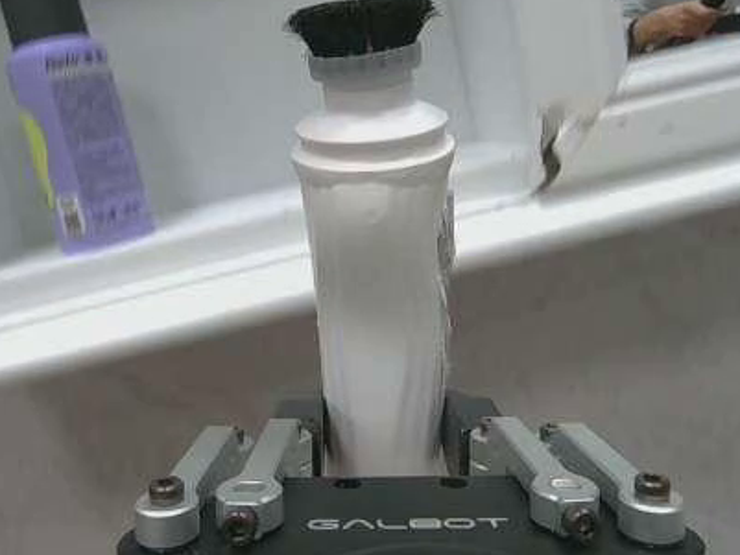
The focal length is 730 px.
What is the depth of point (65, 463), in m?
0.431
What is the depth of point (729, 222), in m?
0.453
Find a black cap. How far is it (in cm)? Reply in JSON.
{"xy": [41, 8], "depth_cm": 31.2}
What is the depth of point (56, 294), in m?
0.322
